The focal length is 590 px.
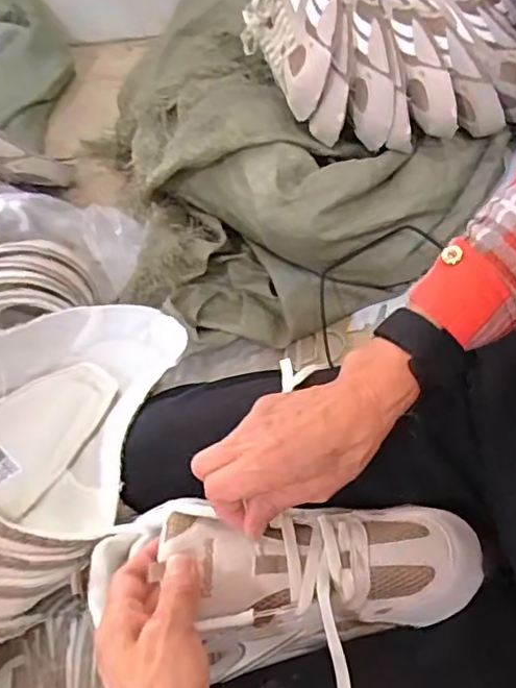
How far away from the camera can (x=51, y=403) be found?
1.715ft

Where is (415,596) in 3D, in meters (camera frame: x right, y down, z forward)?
(0.105, 0.165, 0.369)

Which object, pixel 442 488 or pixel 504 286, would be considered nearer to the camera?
pixel 504 286

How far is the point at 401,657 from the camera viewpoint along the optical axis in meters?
0.39

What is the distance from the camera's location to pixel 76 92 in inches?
50.74

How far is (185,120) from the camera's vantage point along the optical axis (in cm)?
89.1

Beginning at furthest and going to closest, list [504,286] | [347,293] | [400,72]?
[347,293], [400,72], [504,286]

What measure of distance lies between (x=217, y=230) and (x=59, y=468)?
510mm

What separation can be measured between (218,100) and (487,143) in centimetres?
38.6

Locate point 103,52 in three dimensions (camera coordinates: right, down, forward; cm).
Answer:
(-29.1, -59.8, 133.7)

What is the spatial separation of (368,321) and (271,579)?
61.4cm

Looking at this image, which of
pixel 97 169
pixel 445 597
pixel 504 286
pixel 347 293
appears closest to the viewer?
pixel 504 286

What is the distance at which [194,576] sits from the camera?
1.145ft

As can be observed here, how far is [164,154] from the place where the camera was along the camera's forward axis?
91.3 cm

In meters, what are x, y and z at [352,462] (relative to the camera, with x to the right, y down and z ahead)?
(0.059, 0.070, 0.343)

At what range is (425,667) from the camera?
38.2 cm

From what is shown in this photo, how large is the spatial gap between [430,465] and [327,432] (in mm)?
142

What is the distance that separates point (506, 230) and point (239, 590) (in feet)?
0.88

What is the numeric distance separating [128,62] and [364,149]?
2.327 feet

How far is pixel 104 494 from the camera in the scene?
1.488ft

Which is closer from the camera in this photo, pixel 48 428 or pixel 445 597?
pixel 445 597

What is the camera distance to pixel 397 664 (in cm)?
38.7

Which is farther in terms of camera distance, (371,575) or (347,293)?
(347,293)
